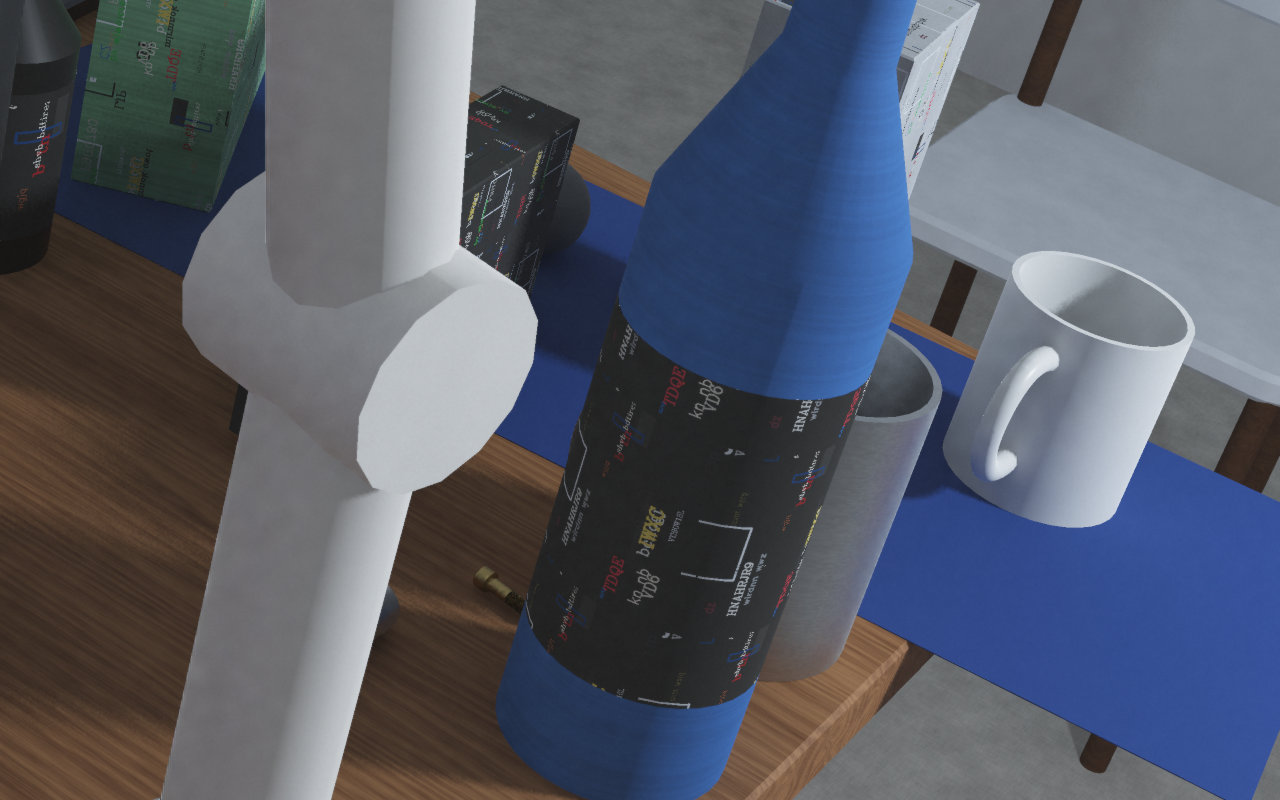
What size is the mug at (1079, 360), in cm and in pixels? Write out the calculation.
Physical size ≈ 11.2 cm
Edges: (1018, 514), (1117, 266)
Size in the image = sqrt((1117 - 1018)^2 + (514 - 266)^2) = 267 px
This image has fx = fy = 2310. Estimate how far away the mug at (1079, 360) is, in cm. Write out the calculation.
Depth = focal length * physical size / size in the image = 2310 * 11.2 / 267 = 96.9 cm
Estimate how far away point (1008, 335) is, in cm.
90.4
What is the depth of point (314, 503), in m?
0.506
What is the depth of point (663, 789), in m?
0.703
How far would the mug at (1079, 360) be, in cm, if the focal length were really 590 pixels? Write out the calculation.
Depth = focal length * physical size / size in the image = 590 * 11.2 / 267 = 24.7 cm
